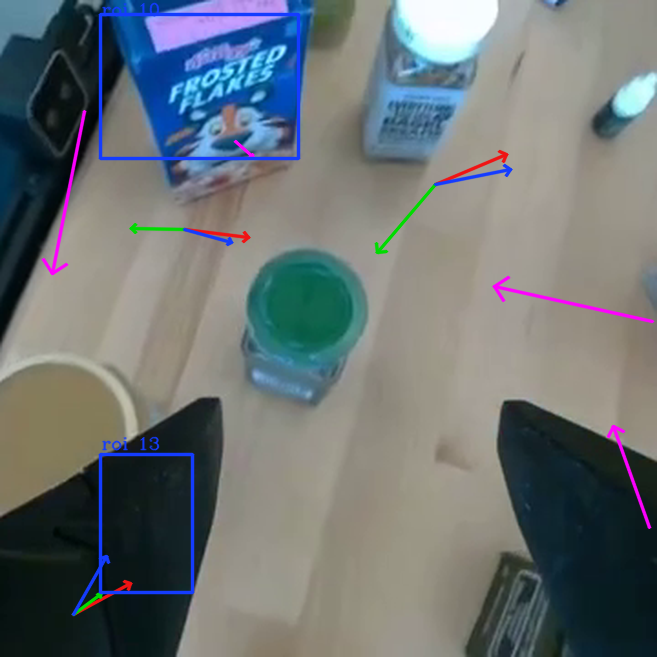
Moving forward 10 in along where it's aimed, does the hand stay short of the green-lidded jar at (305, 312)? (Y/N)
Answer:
N
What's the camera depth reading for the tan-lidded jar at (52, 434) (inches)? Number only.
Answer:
7.7
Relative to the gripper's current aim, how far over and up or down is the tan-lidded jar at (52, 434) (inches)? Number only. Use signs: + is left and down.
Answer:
+3.8, +1.8
